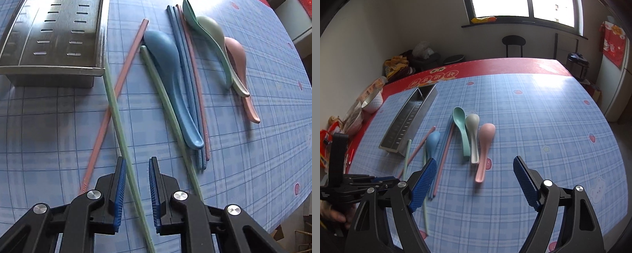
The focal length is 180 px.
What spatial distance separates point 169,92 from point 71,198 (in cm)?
13.9

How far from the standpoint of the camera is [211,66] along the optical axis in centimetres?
22.2

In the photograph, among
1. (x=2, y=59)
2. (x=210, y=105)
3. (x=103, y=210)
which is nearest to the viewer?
(x=103, y=210)

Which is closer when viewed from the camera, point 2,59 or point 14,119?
point 2,59

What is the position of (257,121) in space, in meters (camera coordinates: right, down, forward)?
(0.136, -0.004, 0.209)

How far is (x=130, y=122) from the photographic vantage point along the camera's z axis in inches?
6.42

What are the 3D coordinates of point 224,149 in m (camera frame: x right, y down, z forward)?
(0.081, 0.027, 0.198)

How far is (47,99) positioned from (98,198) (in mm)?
114

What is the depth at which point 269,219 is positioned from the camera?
0.210m

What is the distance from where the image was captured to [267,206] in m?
0.212

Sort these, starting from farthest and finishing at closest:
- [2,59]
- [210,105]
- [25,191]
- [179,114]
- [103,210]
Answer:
1. [210,105]
2. [179,114]
3. [25,191]
4. [2,59]
5. [103,210]

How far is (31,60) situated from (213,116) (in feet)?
0.688

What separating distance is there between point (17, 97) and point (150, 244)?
7.30 inches

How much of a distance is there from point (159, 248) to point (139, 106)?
0.473ft

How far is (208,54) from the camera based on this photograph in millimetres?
226

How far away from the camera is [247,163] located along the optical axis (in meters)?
0.209

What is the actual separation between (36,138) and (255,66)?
33.4 cm

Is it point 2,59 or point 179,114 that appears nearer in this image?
point 2,59

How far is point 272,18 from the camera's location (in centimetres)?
41.3

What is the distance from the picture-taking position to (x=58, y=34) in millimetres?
153

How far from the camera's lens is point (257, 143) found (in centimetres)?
22.5

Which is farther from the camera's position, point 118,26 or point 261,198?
point 261,198

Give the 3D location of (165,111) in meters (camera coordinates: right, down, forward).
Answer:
(0.010, -0.015, 0.179)
